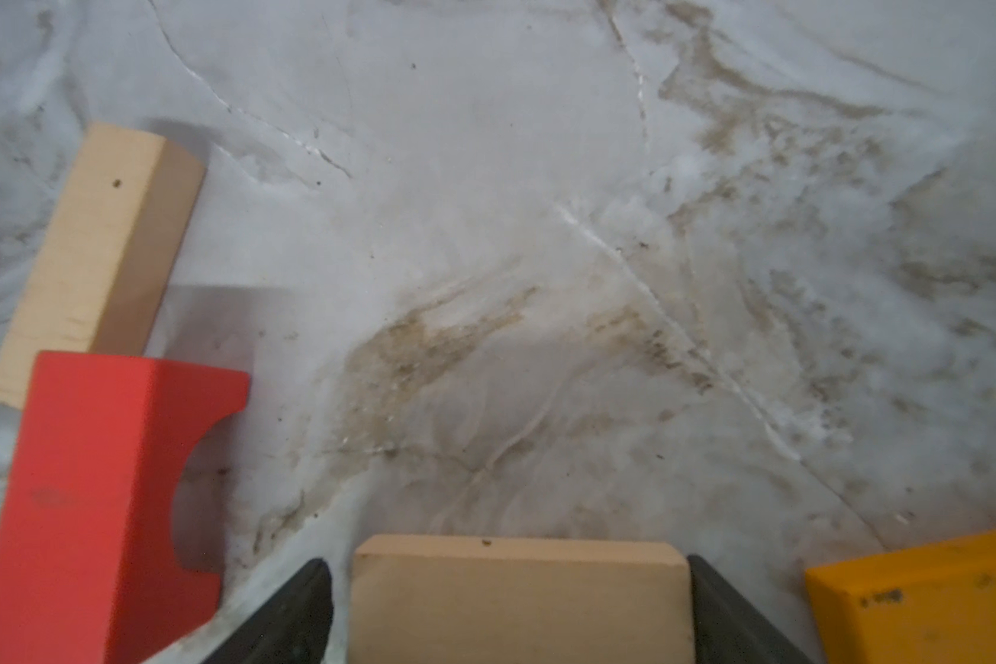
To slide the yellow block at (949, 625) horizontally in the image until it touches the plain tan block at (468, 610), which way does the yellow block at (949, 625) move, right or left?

left

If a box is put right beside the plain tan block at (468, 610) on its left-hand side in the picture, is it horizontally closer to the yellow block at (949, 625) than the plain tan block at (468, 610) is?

no

